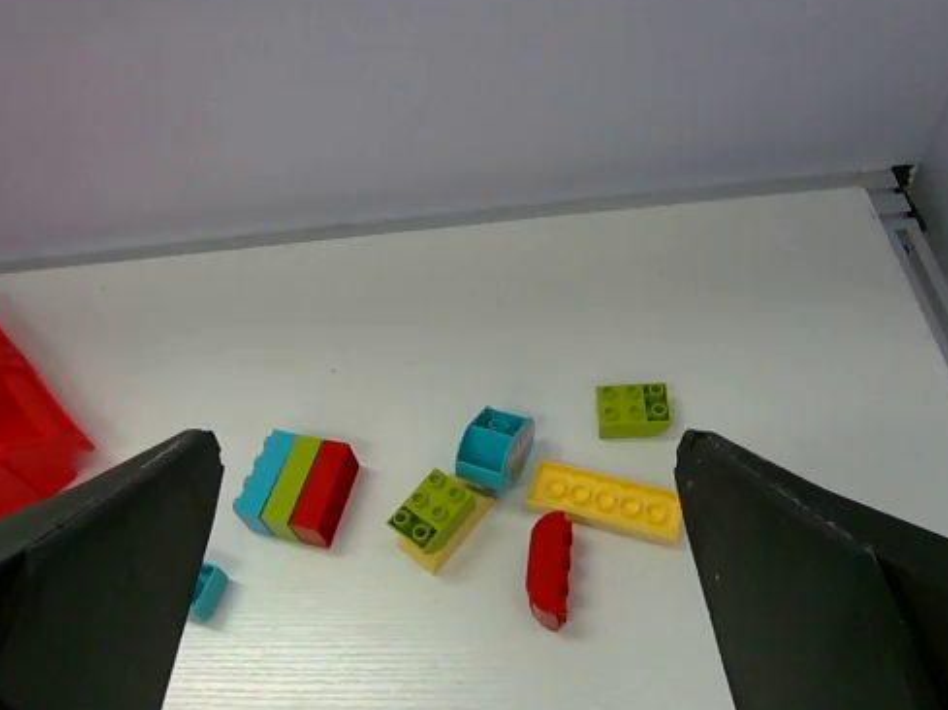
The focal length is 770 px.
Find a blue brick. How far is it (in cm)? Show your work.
Location: (495, 449)
Opposite edges: (463, 432), (524, 463)
Apparent size = sqrt((524 - 463)^2 + (463 - 432)^2) = 68 px
Real size ≈ 4.5 cm
Depth = focal length * real size / apparent size = 770 * 4.5 / 68 = 51.0 cm
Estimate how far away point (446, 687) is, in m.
0.436
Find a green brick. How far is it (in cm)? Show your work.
Location: (632, 406)
Opposite edges: (598, 413), (672, 409)
Apparent size = sqrt((672 - 598)^2 + (413 - 409)^2) = 74 px
Real size ≈ 4.7 cm
Depth = focal length * real size / apparent size = 770 * 4.7 / 74 = 48.9 cm
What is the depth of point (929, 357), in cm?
51.3
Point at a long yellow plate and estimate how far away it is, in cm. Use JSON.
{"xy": [603, 501], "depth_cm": 47.9}
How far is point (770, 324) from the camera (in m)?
0.549
